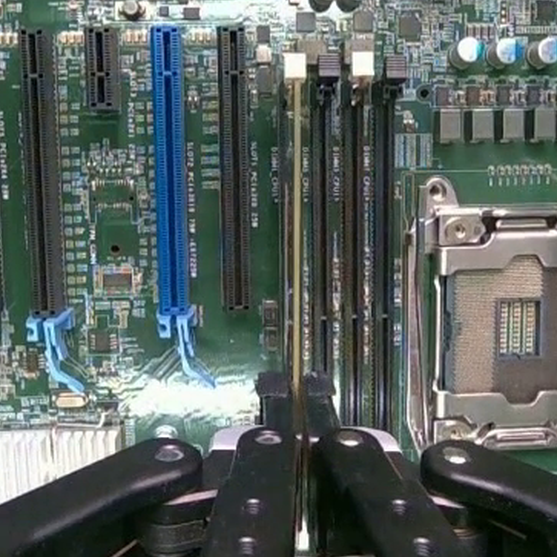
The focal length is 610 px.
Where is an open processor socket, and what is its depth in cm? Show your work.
Position in the image: (516, 326)
Endpoints: (517, 207), (517, 448)
Size in pixels = 448 − 207 = 241 px
Real size ≈ 8.3 cm
Depth = focal length × real size ÷ size in pixels = 610 × 8.3 ÷ 241 = 21.0 cm
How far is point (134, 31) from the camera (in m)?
0.194
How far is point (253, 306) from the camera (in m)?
0.203
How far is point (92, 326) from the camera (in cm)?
20.2
